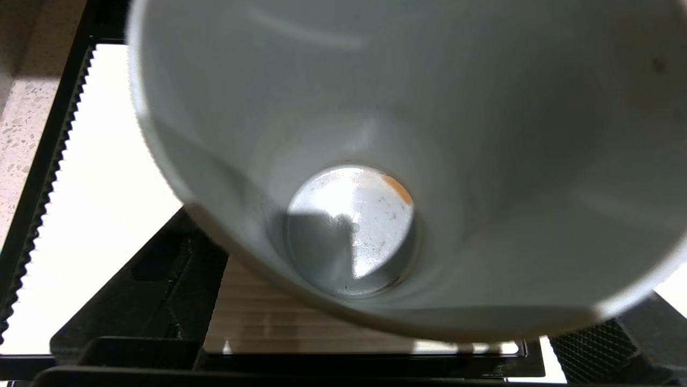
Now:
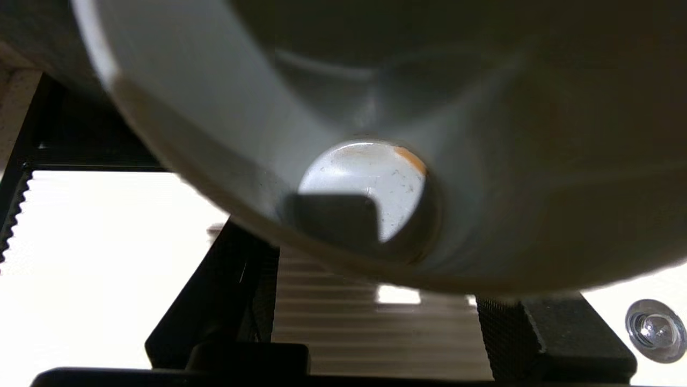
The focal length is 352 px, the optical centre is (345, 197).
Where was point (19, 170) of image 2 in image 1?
[84, 42]
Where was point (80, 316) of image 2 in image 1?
[146, 155]
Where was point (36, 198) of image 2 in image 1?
[100, 66]
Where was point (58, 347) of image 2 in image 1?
[130, 177]
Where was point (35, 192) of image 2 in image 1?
[98, 61]
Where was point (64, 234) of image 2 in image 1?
[127, 94]
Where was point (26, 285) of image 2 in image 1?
[98, 131]
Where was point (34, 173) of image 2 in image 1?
[97, 46]
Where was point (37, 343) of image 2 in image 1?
[112, 173]
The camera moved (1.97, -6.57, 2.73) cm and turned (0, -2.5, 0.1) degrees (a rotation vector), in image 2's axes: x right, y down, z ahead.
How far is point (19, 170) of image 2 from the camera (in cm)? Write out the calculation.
Match in image 1: (84, 42)
Lens distortion: small
Without the rotation = (84, 42) rotated by (0, 2.5, -0.1) degrees = (107, 47)
Shift in y = 47 − 170 = -123 px
Pixels from centre = 47 − 197 = -150 px
Depth = (focal length × move down − pixels from centre × move ahead) ÷ shift = (352 × (-6.57) − (-150) × 2.73) ÷ (-123) = (-2312.64 − (-409.5)) ÷ (-123) = -1903.14 ÷ (-123) = 15.5 cm
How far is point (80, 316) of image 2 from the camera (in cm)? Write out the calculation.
Match in image 1: (146, 155)
Lens distortion: small
Without the rotation = (146, 155) rotated by (0, 2.5, -0.1) degrees = (166, 156)
Shift in y = 156 − 316 = -160 px
Pixels from centre = 156 − 197 = -41 px
Depth = (focal length × move down − pixels from centre × move ahead) ÷ shift = (352 × (-6.57) − (-41) × 2.73) ÷ (-160) = (-2312.64 − (-111.93)) ÷ (-160) = -2200.71 ÷ (-160) = 13.8 cm
